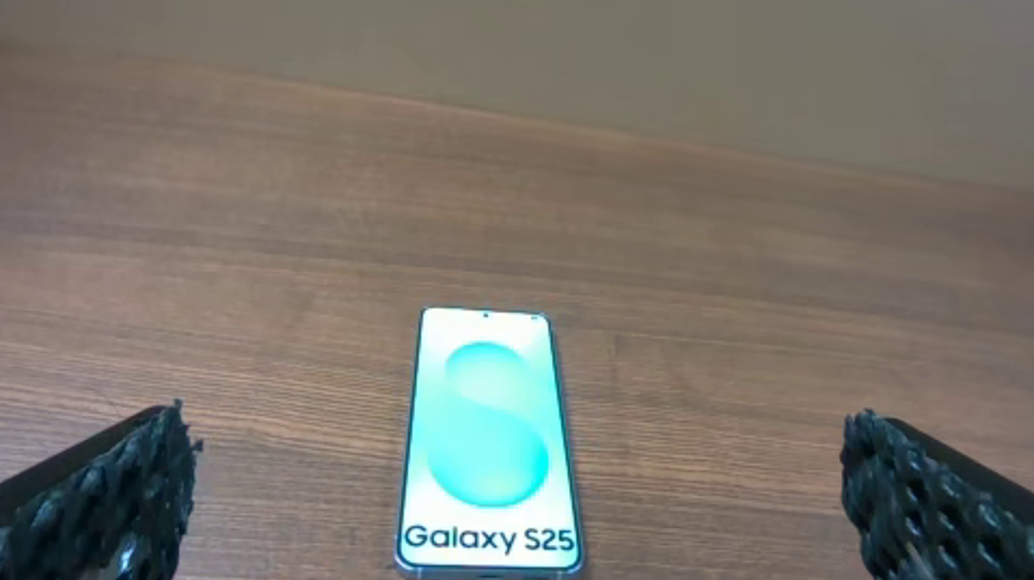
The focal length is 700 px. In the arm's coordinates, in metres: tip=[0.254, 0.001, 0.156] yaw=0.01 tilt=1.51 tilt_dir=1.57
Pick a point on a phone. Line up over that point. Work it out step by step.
Phone: pixel (491, 507)
Where the gripper would land: below the image
Error right in the image: about 0.010 m
Error up in the image: about 0.111 m
Image right, in the arm's axes = (cos(yaw), sin(yaw)) = (cos(0.01), sin(0.01)) = (1.000, 0.010)
Image up, in the arm's axes = (-sin(yaw), cos(yaw)) = (-0.010, 1.000)
Move = error right * image right + error up * image up = 0.010 * (1.000, 0.010) + 0.111 * (-0.010, 1.000) = (0.009, 0.111) m
New position = tip + move = (0.254, 0.001) + (0.009, 0.111) = (0.263, 0.112) m
Distance to move = sqrt(0.009^2 + 0.111^2) = 0.111 m
Lined up to begin with (within 0.02 m)? 0.111 >= 0.02, so no
